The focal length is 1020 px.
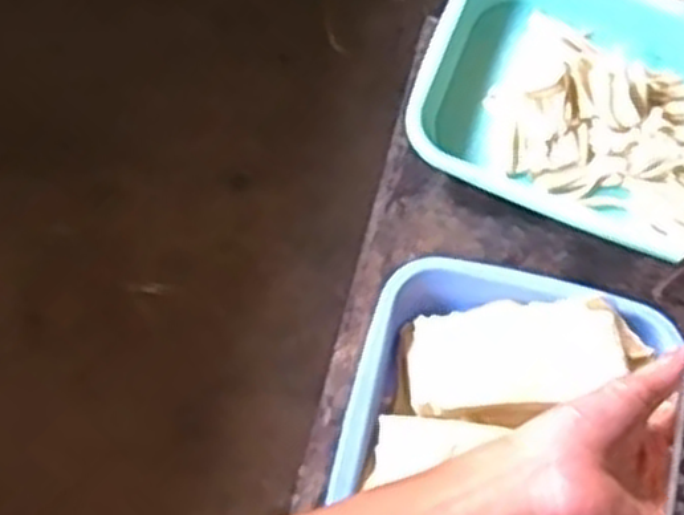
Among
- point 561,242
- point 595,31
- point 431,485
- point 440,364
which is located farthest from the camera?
point 595,31

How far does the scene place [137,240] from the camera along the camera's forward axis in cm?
165.2

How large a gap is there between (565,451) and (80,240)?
1.291 meters

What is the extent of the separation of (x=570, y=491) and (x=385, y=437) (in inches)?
8.09

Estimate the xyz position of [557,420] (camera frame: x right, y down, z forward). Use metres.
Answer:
(0.104, 0.078, 0.496)

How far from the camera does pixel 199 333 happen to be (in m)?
1.577

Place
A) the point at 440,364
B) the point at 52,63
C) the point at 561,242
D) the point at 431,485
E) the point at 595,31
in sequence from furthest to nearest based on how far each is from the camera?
the point at 52,63 → the point at 595,31 → the point at 561,242 → the point at 440,364 → the point at 431,485

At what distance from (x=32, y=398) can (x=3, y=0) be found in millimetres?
803

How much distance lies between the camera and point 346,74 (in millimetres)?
1831

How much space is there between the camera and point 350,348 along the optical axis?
2.399 ft

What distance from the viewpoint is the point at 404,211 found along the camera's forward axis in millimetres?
782

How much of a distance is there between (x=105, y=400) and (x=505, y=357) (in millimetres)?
974

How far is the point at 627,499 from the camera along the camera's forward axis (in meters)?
0.478

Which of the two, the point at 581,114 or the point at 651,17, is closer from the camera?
the point at 581,114

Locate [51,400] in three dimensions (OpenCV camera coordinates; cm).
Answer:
(-43.3, 21.1, 154.6)

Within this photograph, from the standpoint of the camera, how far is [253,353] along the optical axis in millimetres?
1535

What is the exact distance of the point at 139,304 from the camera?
1.605 meters

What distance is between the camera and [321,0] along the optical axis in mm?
1904

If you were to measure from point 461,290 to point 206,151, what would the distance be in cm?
109.0

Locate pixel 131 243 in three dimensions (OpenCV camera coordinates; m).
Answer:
(-0.337, -0.023, 1.652)

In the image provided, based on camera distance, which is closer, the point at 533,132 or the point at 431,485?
the point at 431,485

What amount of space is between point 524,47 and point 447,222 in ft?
0.551
